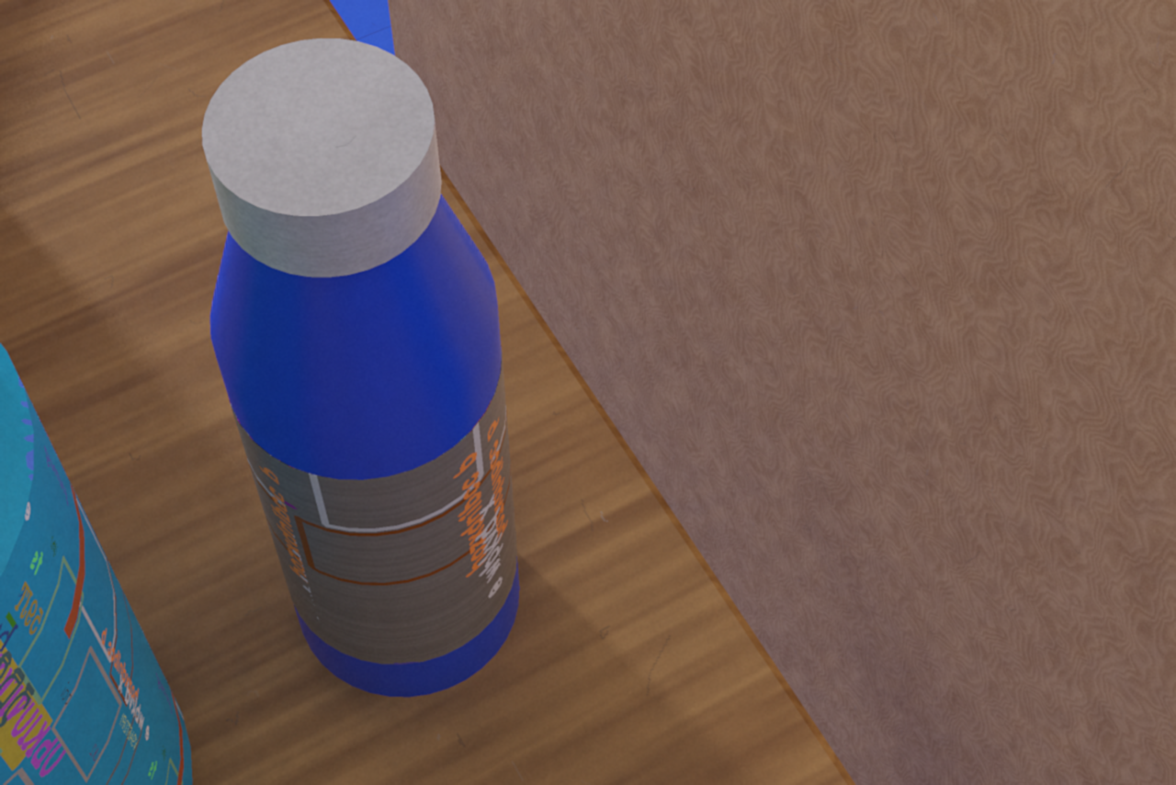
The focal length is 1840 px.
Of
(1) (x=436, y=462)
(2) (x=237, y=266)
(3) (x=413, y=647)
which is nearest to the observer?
(2) (x=237, y=266)

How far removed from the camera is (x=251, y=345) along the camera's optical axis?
0.847 feet

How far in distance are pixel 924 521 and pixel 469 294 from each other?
2.046 ft

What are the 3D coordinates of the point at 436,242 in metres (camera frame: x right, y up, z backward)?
(-0.021, 0.021, -0.253)

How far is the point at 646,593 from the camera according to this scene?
1.163 ft

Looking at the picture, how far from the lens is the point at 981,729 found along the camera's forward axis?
2.966 ft

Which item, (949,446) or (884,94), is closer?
(884,94)

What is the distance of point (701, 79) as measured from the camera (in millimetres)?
870

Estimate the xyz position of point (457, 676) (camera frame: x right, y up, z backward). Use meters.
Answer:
(-0.024, -0.053, -0.342)

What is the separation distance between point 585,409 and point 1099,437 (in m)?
0.359

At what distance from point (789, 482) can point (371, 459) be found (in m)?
0.743

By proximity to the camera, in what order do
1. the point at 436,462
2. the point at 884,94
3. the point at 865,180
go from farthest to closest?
the point at 865,180
the point at 884,94
the point at 436,462

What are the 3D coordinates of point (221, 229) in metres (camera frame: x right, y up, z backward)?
(-0.080, 0.036, -0.402)

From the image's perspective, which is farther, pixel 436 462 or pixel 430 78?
pixel 430 78

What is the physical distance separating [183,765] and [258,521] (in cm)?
5.8

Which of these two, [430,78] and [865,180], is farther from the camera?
[430,78]

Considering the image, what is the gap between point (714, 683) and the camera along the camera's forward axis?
1.130ft

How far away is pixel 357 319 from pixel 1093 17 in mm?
390

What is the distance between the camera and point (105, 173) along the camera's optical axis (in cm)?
41.0

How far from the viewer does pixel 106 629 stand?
27.0cm

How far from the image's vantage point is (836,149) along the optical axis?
2.538 ft

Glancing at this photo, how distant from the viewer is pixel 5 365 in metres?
0.243

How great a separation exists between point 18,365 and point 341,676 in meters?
0.101
